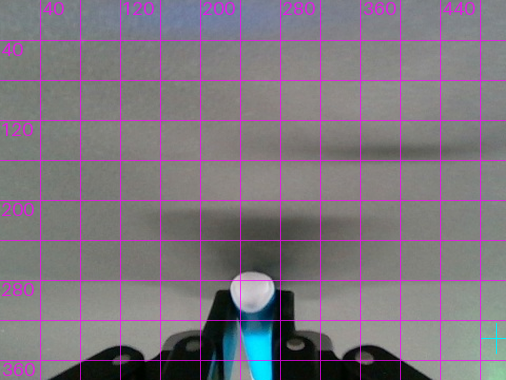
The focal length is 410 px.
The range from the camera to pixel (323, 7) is 7.2 centimeters.
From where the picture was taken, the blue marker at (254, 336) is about 15.0 centimeters away.
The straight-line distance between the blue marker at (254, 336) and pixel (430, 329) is 9.2 centimeters.
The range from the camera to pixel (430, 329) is 18.9 centimeters.
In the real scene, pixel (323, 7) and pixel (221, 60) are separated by 2.2 centimeters, point to point.
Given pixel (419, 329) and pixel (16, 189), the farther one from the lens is pixel (419, 329).
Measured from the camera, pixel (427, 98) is 8.7 centimeters away.
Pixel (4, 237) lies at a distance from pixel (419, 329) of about 17.5 centimeters.
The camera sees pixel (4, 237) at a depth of 13.8 centimeters.
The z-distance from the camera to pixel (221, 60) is 8.2 centimeters.
